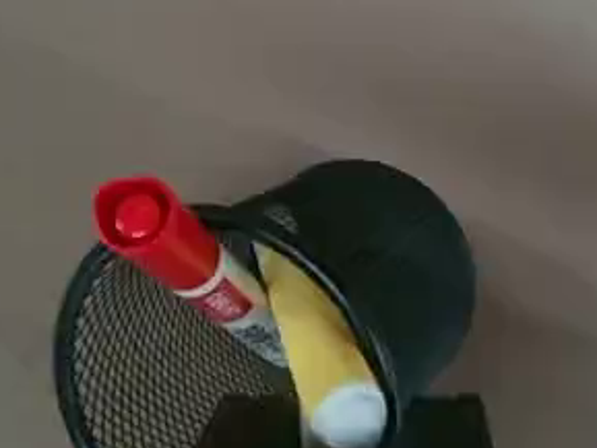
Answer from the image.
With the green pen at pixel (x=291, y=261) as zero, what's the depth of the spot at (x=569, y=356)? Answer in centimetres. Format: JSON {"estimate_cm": null}
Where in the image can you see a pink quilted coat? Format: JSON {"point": null}
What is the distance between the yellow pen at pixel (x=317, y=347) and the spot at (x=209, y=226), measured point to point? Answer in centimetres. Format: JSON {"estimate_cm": 3.6}
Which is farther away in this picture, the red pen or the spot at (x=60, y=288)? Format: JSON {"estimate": "spot at (x=60, y=288)"}
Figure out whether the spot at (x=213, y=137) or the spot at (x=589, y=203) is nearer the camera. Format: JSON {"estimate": "spot at (x=589, y=203)"}
